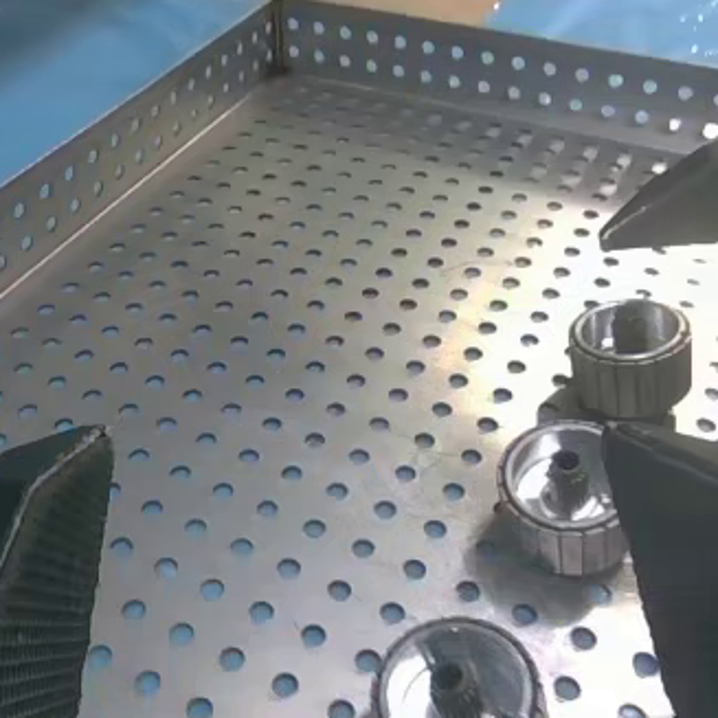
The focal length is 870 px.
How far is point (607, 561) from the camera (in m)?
0.22
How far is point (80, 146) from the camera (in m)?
0.35
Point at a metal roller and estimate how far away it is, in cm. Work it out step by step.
Location: (629, 345)
Edge pixels: (571, 359), (690, 359)
Span in pixels = 690 - 571 = 119 px
Actual span ≈ 3.3 cm
Depth = focal length × actual span / span in pixels = 870 × 3.3 / 119 = 24.1 cm
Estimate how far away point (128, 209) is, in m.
0.37
